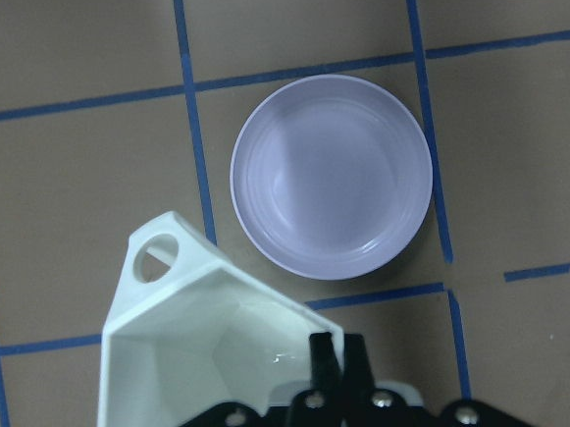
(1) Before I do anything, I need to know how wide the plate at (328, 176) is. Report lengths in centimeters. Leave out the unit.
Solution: 20.1
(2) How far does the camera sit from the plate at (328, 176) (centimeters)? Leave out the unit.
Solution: 46.8
